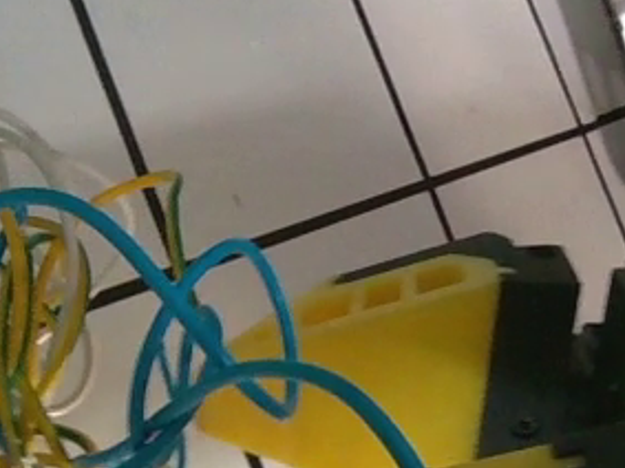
I wonder if the point at 513,12 is further away from the camera than the point at 104,294.

Yep.

I wonder if the point at 184,76 is further away from the camera than the point at 604,371.

Yep.

I wonder if the point at 498,201 is further away from the camera than the point at 467,398.

Yep.

From where this photo was taken, how far away is the point at 107,38?

About 23.7 cm.

Measure the straight-line distance from the point at 498,201 to the point at 107,38.

About 14.9 cm.

Distance, the point at 467,398 to the point at 184,76?

About 12.8 cm.

